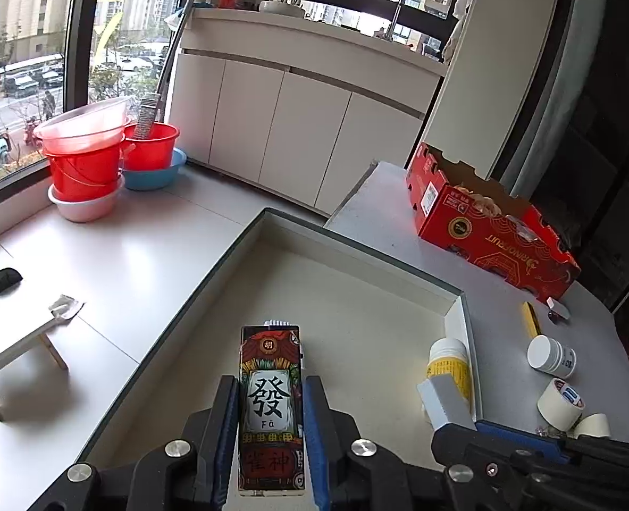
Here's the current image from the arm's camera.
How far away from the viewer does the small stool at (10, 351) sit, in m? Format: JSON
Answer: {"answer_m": 0.416}
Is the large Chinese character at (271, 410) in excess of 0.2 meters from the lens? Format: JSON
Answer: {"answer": false}
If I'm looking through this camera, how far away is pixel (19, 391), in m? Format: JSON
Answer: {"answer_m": 0.487}
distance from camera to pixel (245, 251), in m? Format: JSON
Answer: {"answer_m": 0.264}
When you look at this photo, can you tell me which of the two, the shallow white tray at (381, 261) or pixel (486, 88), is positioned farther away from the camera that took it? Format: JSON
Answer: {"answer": "pixel (486, 88)"}
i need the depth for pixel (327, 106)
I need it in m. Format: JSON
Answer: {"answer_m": 1.190}
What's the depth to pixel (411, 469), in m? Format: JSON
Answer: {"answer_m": 0.070}
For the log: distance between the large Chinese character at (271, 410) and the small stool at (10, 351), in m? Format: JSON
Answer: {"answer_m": 0.668}
